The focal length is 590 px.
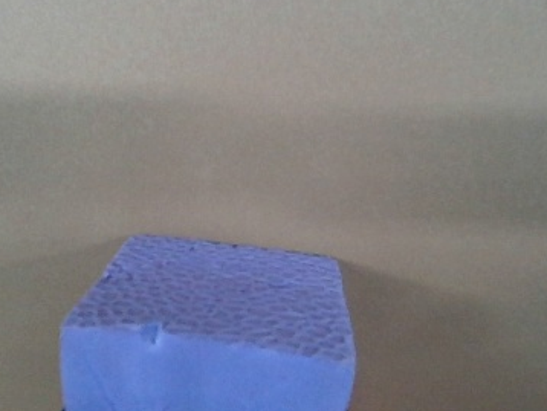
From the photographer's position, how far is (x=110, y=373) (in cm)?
11.6

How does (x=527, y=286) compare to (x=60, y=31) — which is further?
(x=527, y=286)

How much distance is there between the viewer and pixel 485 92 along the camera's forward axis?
154 millimetres

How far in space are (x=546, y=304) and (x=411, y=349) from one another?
0.131 feet

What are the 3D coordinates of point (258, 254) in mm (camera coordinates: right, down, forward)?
(-4, 13, 163)

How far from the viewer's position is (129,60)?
0.152 meters

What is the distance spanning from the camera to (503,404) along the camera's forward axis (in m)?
0.182

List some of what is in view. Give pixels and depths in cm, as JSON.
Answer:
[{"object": "purple block", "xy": [207, 341], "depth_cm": 11.4}]

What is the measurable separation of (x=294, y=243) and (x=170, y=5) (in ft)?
0.235

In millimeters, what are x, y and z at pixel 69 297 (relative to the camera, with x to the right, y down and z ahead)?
(-61, 27, 174)

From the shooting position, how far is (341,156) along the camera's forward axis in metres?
0.159

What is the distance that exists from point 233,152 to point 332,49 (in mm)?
37

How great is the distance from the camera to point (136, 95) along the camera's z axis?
0.155m

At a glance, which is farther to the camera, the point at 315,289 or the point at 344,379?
the point at 315,289

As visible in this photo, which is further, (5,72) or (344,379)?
(5,72)

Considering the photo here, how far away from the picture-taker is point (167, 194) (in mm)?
163

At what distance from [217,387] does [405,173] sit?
78mm

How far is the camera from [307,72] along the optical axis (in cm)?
15.3
